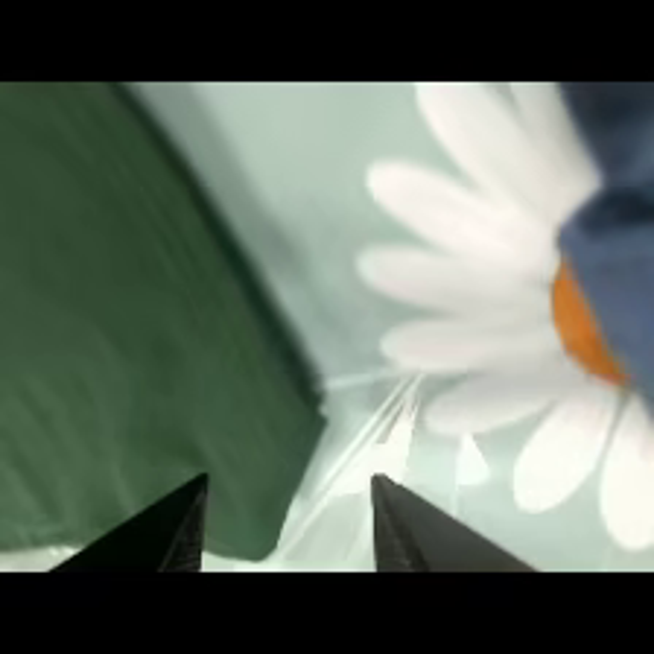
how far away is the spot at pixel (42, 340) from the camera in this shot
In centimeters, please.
27.5 centimeters
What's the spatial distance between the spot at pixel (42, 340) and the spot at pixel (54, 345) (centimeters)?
0.6 centimeters
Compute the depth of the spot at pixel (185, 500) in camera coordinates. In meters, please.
0.171 meters
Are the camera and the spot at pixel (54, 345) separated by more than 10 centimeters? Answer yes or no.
yes
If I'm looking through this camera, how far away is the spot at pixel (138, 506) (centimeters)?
32.3 centimeters
